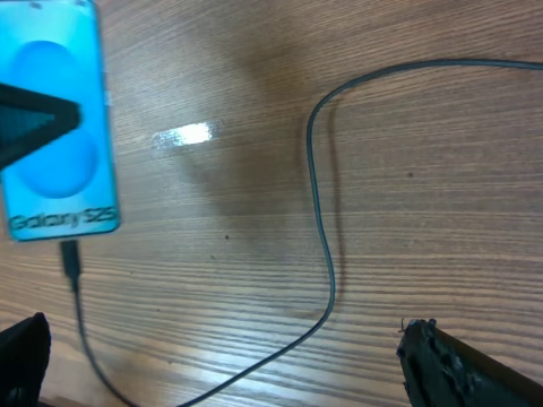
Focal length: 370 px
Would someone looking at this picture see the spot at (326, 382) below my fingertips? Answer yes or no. Yes.
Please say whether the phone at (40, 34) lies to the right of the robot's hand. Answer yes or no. No.
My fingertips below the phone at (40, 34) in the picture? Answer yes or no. Yes.
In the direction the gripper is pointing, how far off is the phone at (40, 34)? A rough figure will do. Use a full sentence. The remaining forward travel before the fingers are even with the phone at (40, 34) is 164 millimetres.
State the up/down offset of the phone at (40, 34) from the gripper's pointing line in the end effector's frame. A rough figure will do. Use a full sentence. Seen from the wrist camera, the phone at (40, 34) sits off the gripper axis vertically, at 72 millimetres up.
